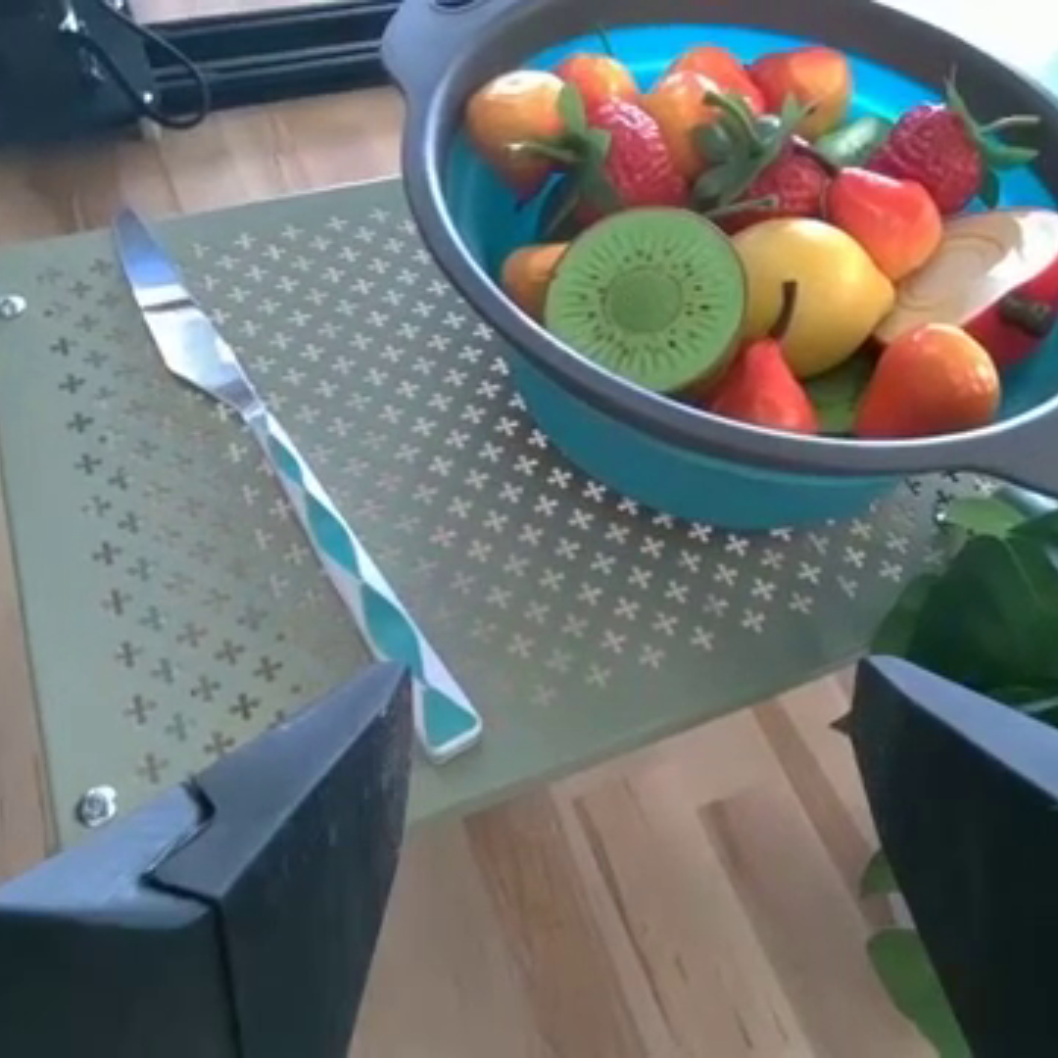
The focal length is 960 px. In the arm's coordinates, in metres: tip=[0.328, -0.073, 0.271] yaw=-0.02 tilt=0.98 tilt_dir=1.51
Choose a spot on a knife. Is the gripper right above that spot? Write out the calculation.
Knife: pixel (198, 354)
Going straight down, the gripper lands at: (547, 1042)
Error right in the image ≈ -0.116 m
Error up in the image ≈ 0.167 m
Image right, in the arm's axes = (cos(yaw), sin(yaw)) = (cos(-0.02), sin(-0.02)) = (1.000, -0.020)
Image up, in the arm's axes = (-sin(yaw), cos(yaw)) = (0.020, 1.000)
Move = error right × image right + error up × image up = -0.116 × (1.000, -0.020) + 0.167 × (0.020, 1.000) = (-0.113, 0.169) m
New position = tip + move = (0.328, -0.073) + (-0.113, 0.169) = (0.215, 0.096) m
Distance to move = √((-0.113)² + 0.169²) = 0.203 m
Lined up (within 0.02 m)? 0.203 ≥ 0.02, so no
